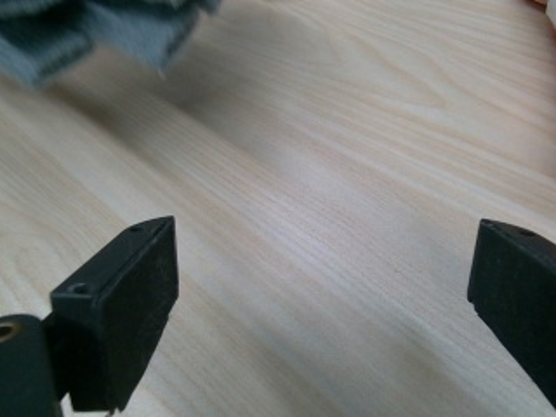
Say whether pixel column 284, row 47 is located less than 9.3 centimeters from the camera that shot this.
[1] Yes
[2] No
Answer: [2]
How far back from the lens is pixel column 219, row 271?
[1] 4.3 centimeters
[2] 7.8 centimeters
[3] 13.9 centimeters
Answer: [3]
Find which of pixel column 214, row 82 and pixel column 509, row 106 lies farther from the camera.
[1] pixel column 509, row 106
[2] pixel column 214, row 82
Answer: [2]
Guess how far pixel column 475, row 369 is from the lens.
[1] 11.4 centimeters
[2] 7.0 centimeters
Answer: [1]
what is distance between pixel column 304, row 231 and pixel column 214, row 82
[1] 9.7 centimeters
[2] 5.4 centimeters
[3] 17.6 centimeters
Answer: [1]
